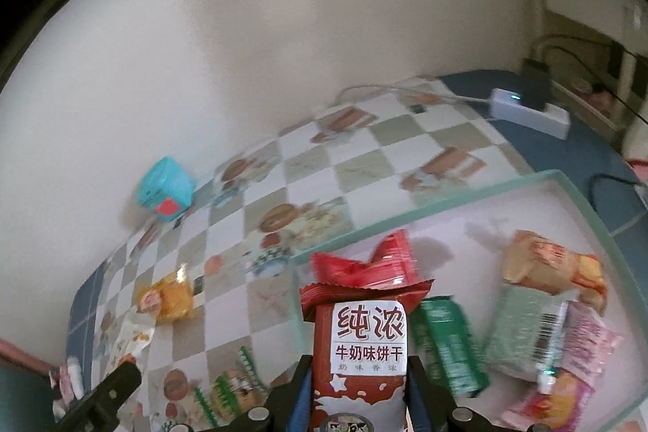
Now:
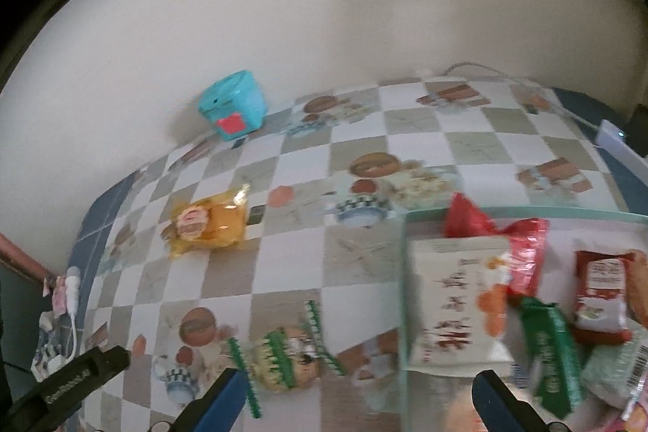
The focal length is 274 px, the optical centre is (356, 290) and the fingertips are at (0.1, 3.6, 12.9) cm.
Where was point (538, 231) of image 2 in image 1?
[397, 244]
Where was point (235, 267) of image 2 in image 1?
[191, 332]
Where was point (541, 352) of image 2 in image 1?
[423, 342]
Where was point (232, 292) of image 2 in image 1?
[192, 352]
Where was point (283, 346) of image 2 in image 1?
[228, 386]
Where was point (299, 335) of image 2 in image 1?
[237, 375]
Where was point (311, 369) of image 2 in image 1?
[249, 398]
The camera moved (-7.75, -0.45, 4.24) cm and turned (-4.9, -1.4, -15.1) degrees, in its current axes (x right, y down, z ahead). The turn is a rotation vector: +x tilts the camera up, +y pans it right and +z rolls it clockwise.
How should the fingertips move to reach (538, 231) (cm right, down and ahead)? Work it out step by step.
In image 1: (397, 244)
Lens distortion: too large to triangulate
Depth ~ 16.8 cm
Right of the camera ~ 13.5 cm
Down from the camera ~ -4.4 cm
From the fingertips = (right, down, depth) - fingertips = (13.5, -4.4, 16.8) - (0.1, 3.6, 12.9) = (13.4, -8.0, 3.9) cm
Between the fingers? no
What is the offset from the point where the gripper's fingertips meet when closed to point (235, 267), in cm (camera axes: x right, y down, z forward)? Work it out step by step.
In image 1: (191, 332)
Lens distortion: too large to triangulate
Depth ~ 25.3 cm
Right of the camera ~ -12.1 cm
Down from the camera ~ -2.3 cm
From the fingertips = (right, down, depth) - fingertips = (-12.1, -2.3, 25.3) - (0.1, 3.6, 12.9) = (-12.2, -5.9, 12.4) cm
Between the fingers? no
